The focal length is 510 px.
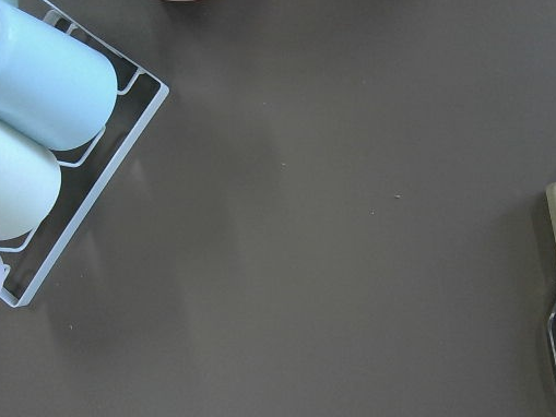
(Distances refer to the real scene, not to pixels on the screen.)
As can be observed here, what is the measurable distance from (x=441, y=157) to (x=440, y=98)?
1.75 inches

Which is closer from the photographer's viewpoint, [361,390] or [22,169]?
[22,169]

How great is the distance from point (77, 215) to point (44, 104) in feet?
0.462

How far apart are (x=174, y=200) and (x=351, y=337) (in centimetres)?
17.5

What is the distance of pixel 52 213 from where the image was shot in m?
0.428

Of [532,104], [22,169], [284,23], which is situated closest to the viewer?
[22,169]

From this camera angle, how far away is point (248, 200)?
40.1 cm

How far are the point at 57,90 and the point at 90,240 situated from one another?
158 millimetres

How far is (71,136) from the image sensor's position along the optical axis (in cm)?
32.7

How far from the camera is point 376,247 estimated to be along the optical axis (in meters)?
0.380

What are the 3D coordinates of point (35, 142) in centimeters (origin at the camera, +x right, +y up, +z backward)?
(-16.0, 4.4, -33.1)

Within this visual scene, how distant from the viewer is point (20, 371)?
42.5 cm

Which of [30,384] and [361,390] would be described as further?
[30,384]

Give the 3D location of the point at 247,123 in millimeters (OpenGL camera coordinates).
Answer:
(-25, 68, -406)

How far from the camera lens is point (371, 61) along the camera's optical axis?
1.286ft

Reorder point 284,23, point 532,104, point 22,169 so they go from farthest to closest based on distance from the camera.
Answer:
point 284,23, point 532,104, point 22,169

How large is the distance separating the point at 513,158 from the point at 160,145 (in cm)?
27.2

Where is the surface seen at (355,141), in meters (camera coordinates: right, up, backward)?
(0.059, 0.051, -0.389)

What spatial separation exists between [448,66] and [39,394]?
0.419 metres

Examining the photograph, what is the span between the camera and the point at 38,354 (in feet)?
1.387

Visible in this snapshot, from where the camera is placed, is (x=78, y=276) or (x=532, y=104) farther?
(x=78, y=276)

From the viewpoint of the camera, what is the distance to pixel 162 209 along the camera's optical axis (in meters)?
0.413

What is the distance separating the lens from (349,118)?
392mm
